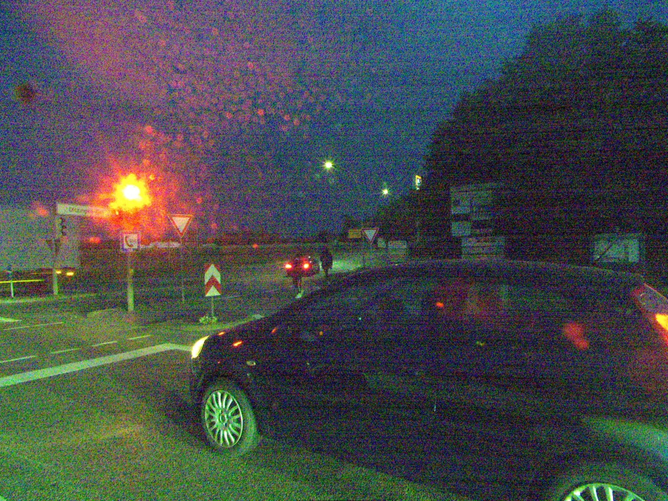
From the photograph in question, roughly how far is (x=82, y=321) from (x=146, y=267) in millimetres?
26424

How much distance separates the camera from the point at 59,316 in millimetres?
11292

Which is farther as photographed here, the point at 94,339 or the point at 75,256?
the point at 75,256

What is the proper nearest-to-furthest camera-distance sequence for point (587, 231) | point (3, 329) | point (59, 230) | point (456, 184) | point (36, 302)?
1. point (3, 329)
2. point (36, 302)
3. point (59, 230)
4. point (587, 231)
5. point (456, 184)

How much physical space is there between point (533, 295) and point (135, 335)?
8.24 meters

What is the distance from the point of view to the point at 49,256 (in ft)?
68.6

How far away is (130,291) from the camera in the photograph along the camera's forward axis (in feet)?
61.8

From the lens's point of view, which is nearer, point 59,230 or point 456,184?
point 59,230

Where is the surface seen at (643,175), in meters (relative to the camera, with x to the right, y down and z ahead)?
(14.79, -3.42, 19.56)

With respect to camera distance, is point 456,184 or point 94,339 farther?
point 456,184

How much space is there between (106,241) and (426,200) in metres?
19.2

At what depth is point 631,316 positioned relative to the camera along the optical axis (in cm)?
192

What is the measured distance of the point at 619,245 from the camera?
18.9 metres

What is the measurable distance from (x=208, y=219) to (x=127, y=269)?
78.7 ft

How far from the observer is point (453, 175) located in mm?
26675

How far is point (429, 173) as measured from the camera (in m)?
26.6

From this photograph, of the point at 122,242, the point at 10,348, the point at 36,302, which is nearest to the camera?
the point at 10,348

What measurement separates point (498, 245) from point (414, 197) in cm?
647

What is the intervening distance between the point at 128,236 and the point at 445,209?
2025 cm

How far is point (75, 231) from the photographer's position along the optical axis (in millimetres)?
22032

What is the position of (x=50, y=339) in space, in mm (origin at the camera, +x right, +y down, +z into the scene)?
(-5489, 1659, 7939)

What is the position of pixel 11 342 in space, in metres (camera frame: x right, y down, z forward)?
(-5.94, 1.64, 7.58)

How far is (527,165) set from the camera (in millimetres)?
21435
